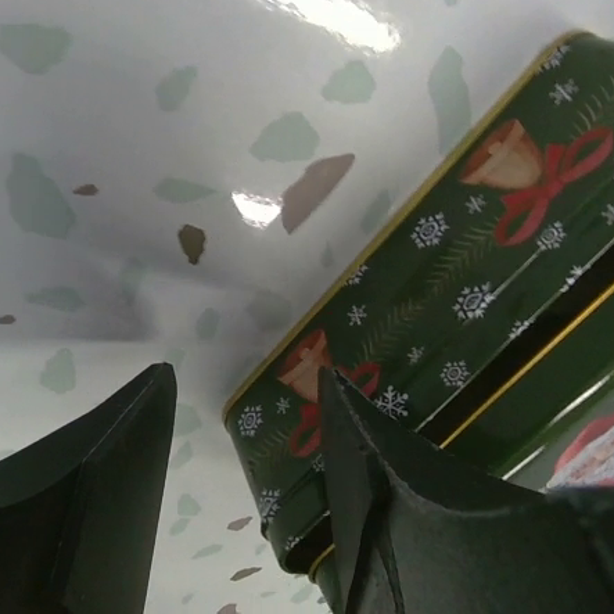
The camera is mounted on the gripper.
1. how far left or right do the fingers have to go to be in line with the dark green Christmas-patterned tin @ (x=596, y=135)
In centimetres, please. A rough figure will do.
Relative to the jaws, the side-to-side position of the dark green Christmas-patterned tin @ (x=596, y=135) is 9 cm right.
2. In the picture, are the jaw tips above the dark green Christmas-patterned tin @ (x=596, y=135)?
No.
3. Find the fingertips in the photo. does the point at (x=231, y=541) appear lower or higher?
In the photo, the point at (x=231, y=541) appears lower than the fingertips.
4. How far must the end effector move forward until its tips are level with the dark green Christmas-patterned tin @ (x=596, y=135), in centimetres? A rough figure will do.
Along the gripper's pointing direction, the dark green Christmas-patterned tin @ (x=596, y=135) lies ahead of the fingertips by 3 cm.
